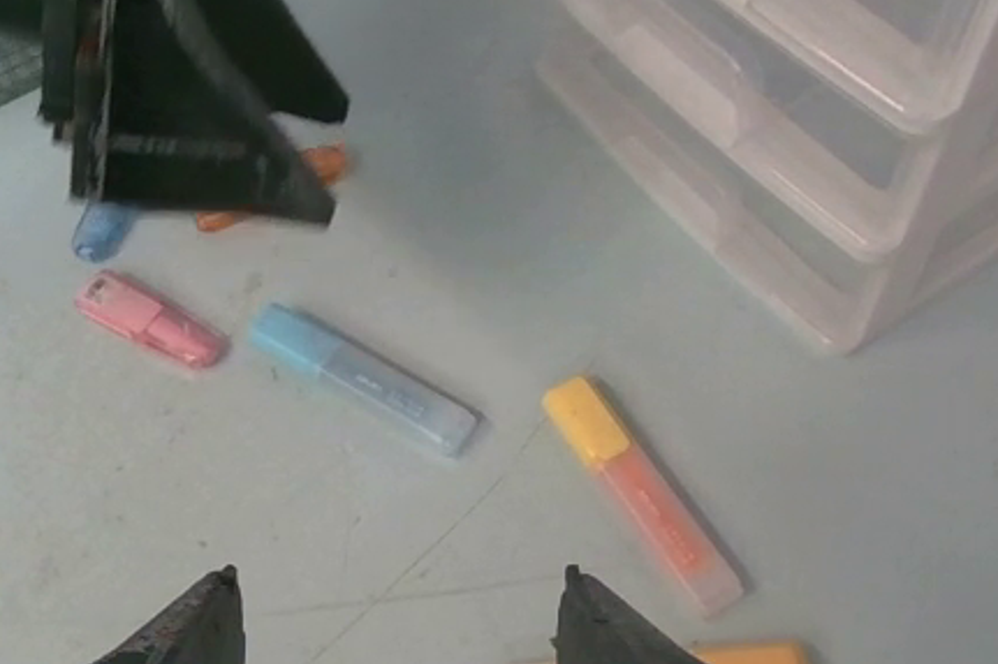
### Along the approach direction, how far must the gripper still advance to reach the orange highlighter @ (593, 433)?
19.6 cm.

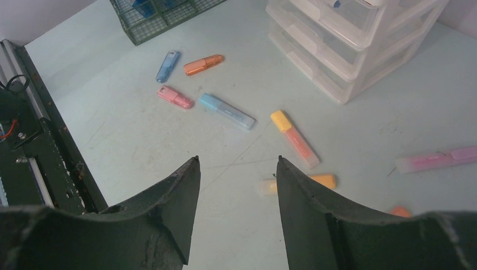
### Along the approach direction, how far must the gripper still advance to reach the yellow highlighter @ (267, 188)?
9.4 cm.

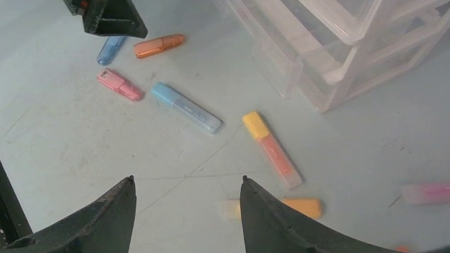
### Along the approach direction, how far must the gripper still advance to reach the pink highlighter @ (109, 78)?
30.9 cm.

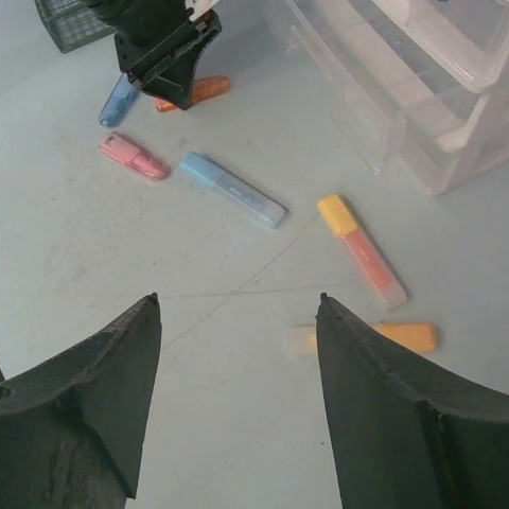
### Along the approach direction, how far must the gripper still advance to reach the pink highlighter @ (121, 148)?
30.7 cm.

